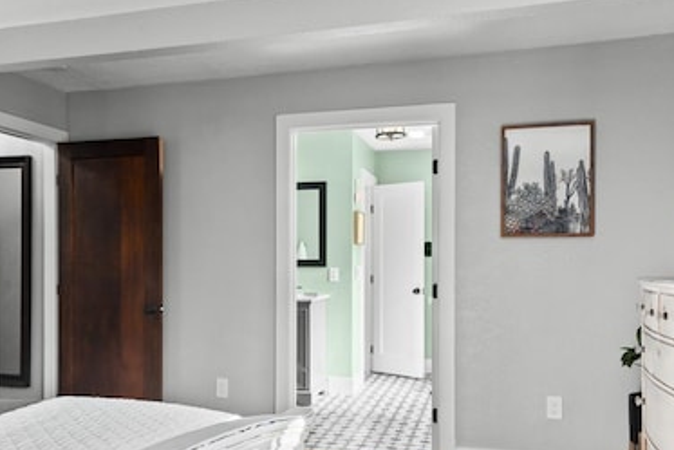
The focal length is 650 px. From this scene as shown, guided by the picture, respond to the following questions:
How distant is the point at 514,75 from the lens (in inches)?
155

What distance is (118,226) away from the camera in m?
4.46

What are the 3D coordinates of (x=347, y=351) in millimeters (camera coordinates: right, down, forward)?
(98, 1196, 6091)

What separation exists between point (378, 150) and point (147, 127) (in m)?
3.29

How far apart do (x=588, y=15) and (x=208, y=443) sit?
304 centimetres

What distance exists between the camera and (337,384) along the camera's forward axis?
20.0ft

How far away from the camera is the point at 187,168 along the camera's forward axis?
4.54 metres

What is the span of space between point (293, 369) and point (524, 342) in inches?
58.0

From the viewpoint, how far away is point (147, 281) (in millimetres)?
4370

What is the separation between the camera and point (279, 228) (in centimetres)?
430

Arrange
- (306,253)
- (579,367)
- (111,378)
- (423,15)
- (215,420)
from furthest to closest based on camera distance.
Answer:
1. (306,253)
2. (111,378)
3. (579,367)
4. (423,15)
5. (215,420)

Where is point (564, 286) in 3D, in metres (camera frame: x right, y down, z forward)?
(1.31, 0.36, 3.79)

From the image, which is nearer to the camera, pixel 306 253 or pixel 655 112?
pixel 655 112

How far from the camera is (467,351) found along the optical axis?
3884 mm

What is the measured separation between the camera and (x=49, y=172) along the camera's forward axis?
15.8ft

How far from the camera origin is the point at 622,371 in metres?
3.67

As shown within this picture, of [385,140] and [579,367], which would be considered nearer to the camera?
[579,367]

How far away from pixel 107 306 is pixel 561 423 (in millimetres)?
3021

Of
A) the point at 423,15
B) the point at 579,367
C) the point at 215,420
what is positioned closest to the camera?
the point at 215,420

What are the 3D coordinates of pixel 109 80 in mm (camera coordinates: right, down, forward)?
(-1556, -977, 4503)

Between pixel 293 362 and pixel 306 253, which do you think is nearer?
pixel 293 362

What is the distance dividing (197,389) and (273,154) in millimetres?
1680

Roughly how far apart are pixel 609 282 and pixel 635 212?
415 mm
